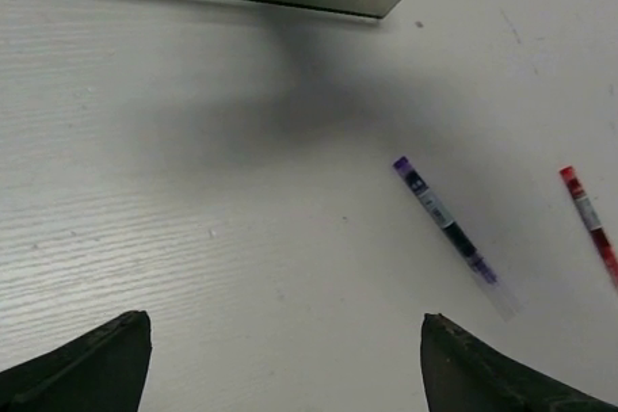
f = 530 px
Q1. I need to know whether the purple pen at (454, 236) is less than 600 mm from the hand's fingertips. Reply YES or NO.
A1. YES

